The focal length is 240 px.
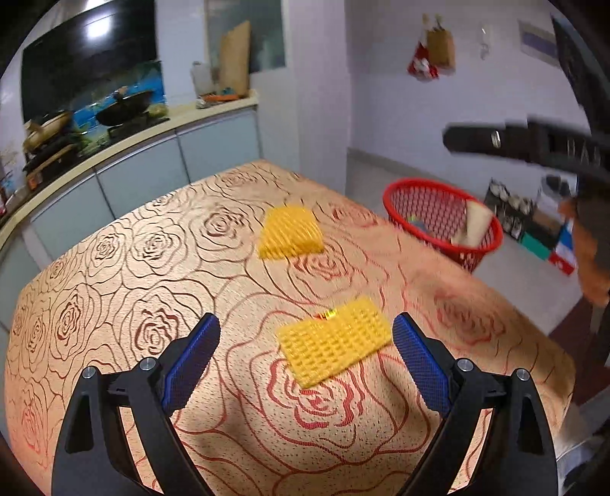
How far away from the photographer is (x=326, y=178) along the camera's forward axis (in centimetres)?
108.9

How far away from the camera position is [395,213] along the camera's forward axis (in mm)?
299

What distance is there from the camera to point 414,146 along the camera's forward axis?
5.858 feet

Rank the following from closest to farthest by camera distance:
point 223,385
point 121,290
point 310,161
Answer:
point 223,385
point 121,290
point 310,161

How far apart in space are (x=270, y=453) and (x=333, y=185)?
45.49 inches

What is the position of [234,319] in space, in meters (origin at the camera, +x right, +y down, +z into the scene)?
(-0.059, 0.056, 0.186)

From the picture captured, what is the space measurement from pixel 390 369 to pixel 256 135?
1102mm

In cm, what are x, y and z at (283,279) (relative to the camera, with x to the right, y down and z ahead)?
(-2.0, 2.4, 21.8)

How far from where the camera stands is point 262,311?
0.632 feet

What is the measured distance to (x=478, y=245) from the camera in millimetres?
297

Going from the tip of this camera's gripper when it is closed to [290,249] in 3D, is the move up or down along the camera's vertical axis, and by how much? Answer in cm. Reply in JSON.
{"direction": "up", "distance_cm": 3.9}

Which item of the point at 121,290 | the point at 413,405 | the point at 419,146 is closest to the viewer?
the point at 413,405

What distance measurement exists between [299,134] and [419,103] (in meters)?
1.42

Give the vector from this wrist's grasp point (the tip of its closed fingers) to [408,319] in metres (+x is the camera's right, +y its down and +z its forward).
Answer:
(0.050, -0.003, -0.029)

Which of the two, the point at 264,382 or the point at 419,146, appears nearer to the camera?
the point at 264,382

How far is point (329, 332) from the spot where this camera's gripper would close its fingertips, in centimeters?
4.1

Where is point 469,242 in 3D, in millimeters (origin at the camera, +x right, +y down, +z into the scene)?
(258, -17, 301)

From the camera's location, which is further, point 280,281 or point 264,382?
point 280,281

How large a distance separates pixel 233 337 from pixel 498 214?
6.232ft

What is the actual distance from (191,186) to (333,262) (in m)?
0.32

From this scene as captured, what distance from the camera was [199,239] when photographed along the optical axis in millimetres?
272

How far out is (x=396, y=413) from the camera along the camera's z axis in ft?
0.40

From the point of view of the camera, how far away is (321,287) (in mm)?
210

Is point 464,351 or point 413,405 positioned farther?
point 464,351

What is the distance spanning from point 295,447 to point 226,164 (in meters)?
1.06

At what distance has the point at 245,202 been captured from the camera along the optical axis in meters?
0.33

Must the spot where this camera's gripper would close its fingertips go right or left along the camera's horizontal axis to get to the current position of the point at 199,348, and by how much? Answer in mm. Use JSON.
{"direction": "left", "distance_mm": 44}
